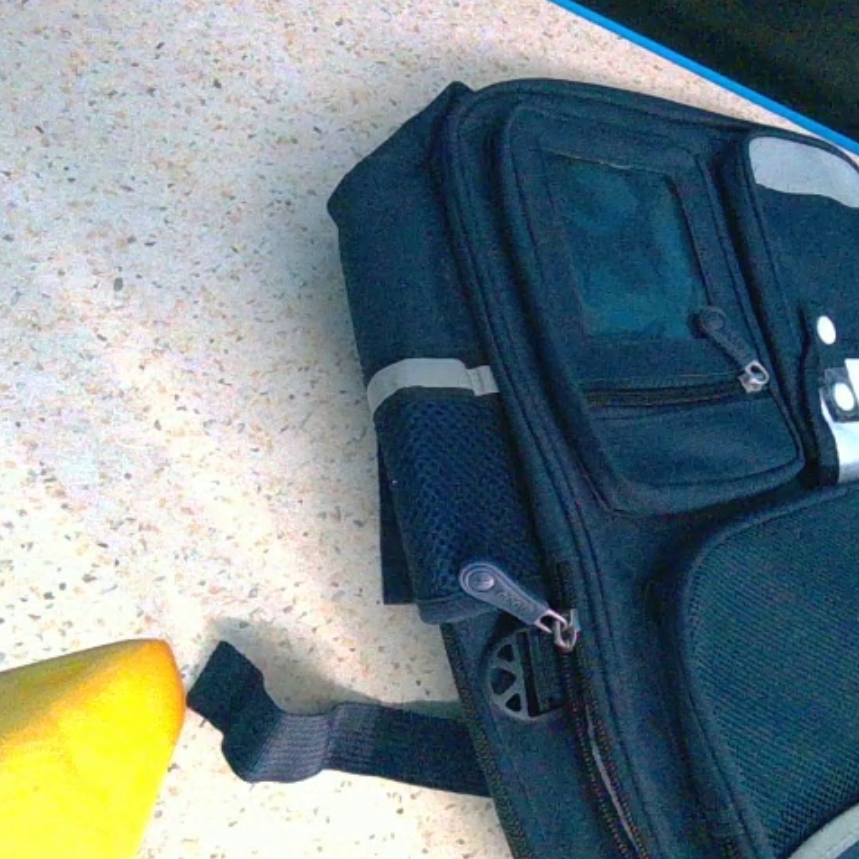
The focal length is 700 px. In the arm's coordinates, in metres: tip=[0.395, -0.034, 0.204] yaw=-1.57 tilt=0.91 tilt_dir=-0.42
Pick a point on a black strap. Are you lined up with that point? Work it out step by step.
Black strap: pixel (330, 735)
Going straight down, the gripper lands at: (291, 674)
Error right in the image ~ 0.012 m
Error up in the image ~ -0.020 m
Image right, in the arm's axes = (cos(yaw), sin(yaw)) = (cos(-1.57), sin(-1.57)) = (0.001, -1.000)
Image up, in the arm's axes = (-sin(yaw), cos(yaw)) = (1.000, 0.001)
Move = error right * image right + error up * image up = 0.012 * (0.001, -1.000) + (-0.020) * (1.000, 0.001) = (-0.020, -0.012) m
New position = tip + move = (0.395, -0.034) + (-0.020, -0.012) = (0.375, -0.046) m
Length of the move = sqrt((-0.020)**2 + (-0.012)**2) = 0.023 m
Lined up (within 0.02 m)? 0.023 >= 0.02, so no
